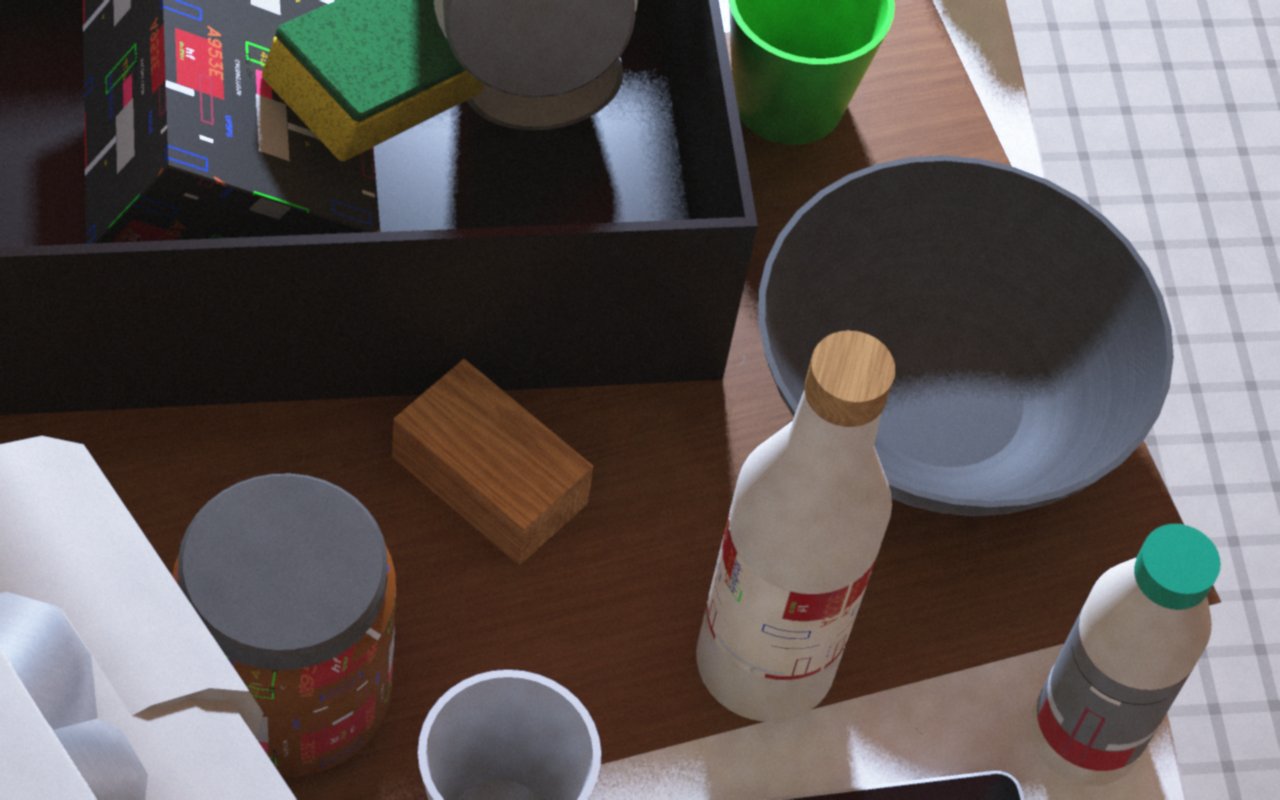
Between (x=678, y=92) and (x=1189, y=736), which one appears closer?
(x=678, y=92)

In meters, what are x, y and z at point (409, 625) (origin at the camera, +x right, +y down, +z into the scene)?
(-0.098, 0.095, 1.150)

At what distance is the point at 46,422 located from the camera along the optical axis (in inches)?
46.69

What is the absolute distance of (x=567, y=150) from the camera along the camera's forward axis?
1287 mm

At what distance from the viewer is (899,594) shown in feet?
3.874

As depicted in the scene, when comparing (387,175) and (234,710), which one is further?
(387,175)

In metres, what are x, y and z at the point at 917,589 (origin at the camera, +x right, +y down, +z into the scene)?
(0.121, 0.082, 1.183)

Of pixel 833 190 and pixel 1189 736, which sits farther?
pixel 1189 736

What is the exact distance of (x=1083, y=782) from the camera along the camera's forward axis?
44.85 inches

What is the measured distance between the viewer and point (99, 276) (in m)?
1.105

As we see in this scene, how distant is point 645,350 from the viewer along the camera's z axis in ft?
3.943

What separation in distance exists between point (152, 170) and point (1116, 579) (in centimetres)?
42.8

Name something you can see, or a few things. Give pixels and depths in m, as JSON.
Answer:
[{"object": "cup", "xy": [796, 84], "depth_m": 1.253}, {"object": "bowl", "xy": [976, 327], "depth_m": 1.253}]

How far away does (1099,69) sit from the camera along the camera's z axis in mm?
2156

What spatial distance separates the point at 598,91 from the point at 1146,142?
3.072 ft

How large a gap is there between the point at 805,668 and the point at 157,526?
0.286 meters

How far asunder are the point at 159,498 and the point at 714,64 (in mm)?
305

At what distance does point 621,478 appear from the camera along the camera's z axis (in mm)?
1198
